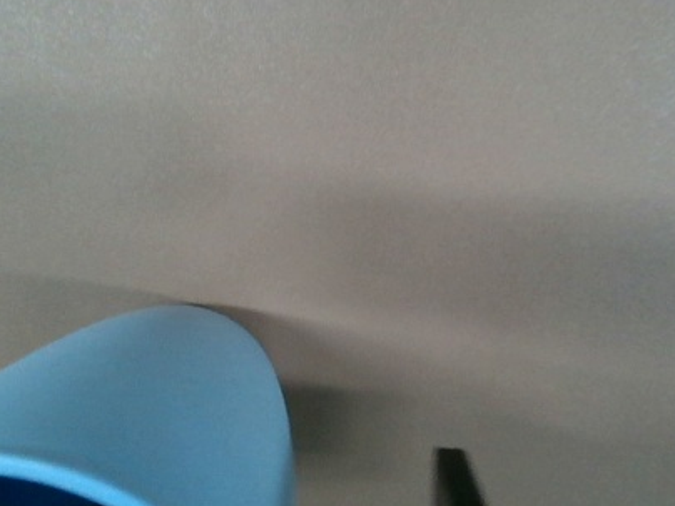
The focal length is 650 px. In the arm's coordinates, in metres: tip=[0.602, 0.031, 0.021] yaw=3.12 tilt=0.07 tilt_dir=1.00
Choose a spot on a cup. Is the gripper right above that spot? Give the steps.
Cup: at (112, 475)
Spot straight below the gripper: (315, 433)
Gap right in the picture ≈ -0.016 m
Gap up in the picture ≈ 0.046 m (as if seen from straight overhead; perspective puts the point's pixel below the landing spot)
Picture right, in the arm's axes = (cos(yaw), sin(yaw)) = (cos(3.12), sin(3.12)) = (-1.000, 0.022)
Picture up, in the arm's axes = (-sin(yaw), cos(yaw)) = (-0.022, -1.000)
Move = gap right × picture right + gap up × picture up = -0.016 × (-1.000, 0.022) + 0.046 × (-0.022, -1.000) = (0.015, -0.046) m
New position = tip + move = (0.602, 0.031) + (0.015, -0.046) = (0.617, -0.015) m
Distance to move = √(0.015² + (-0.046)²) = 0.048 m
Lined up (within 0.02 m)? 0.048 ≥ 0.02, so no
